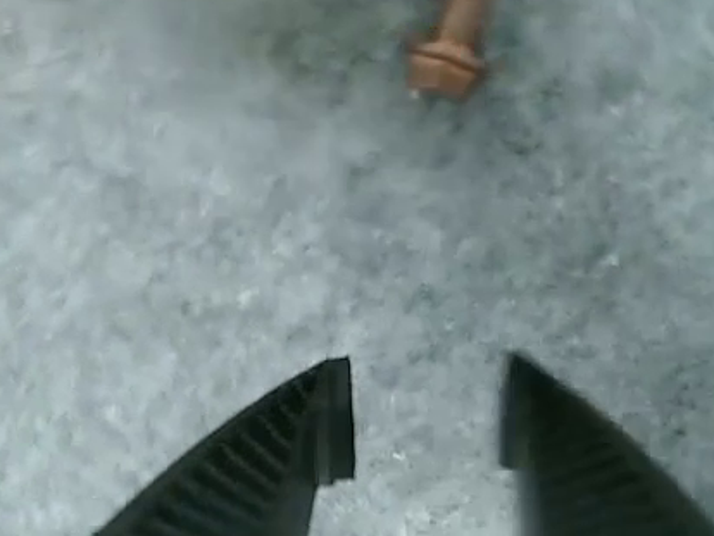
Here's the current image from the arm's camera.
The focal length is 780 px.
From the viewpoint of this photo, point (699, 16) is 16 cm away.
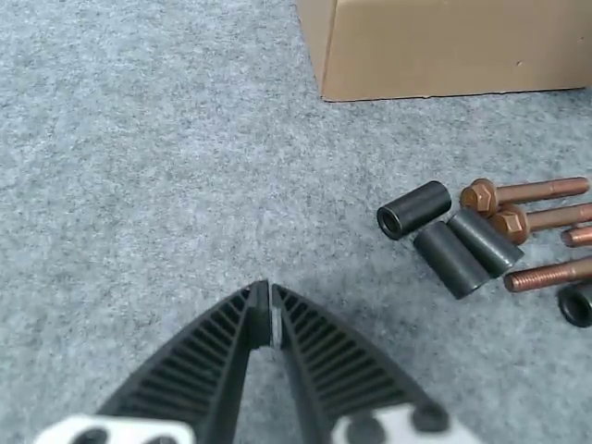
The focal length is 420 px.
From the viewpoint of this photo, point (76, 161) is 22 cm away.
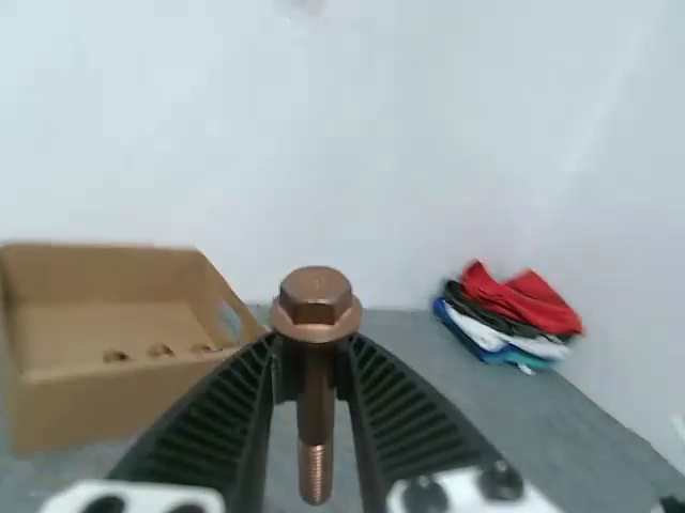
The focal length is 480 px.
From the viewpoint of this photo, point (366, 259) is 68 cm away.
